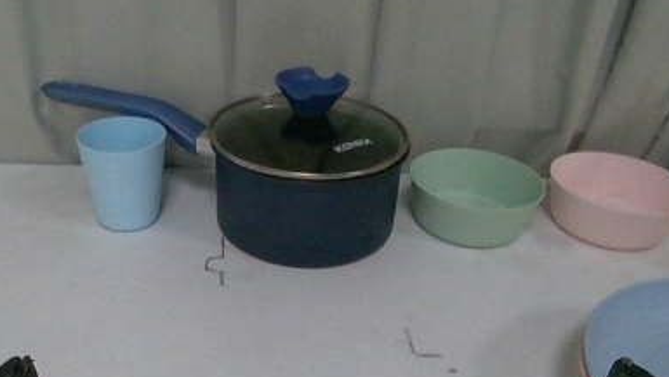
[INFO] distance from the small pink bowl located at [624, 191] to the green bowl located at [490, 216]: 18.1 centimeters
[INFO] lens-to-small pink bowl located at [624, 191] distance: 66.7 centimeters
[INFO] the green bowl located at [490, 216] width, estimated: 11.3 centimeters
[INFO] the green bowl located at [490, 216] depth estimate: 58.4 centimeters
